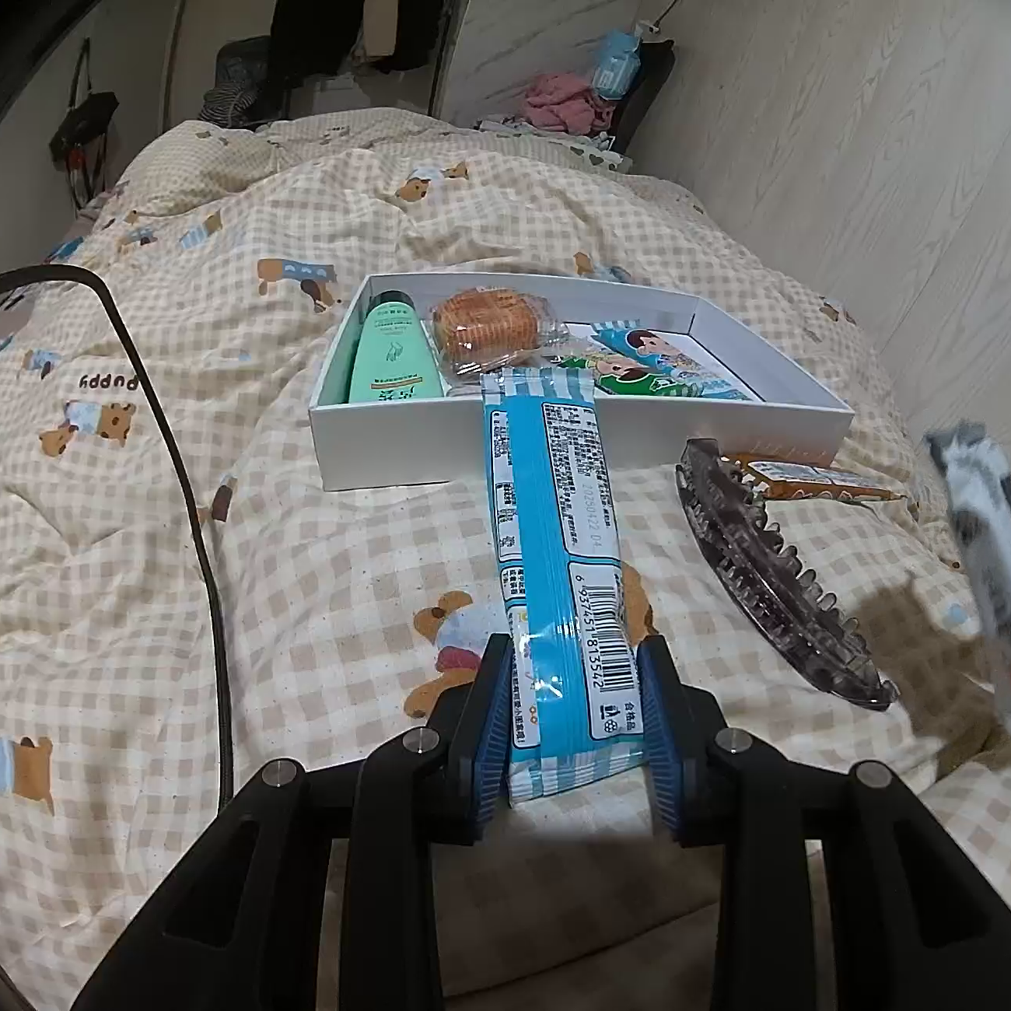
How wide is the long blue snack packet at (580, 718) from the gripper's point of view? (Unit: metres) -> 0.031 meters
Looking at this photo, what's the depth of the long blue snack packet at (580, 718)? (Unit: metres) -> 0.105 meters
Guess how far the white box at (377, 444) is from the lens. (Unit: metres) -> 0.162 meters
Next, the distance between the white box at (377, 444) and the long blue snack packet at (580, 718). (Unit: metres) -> 0.120 meters
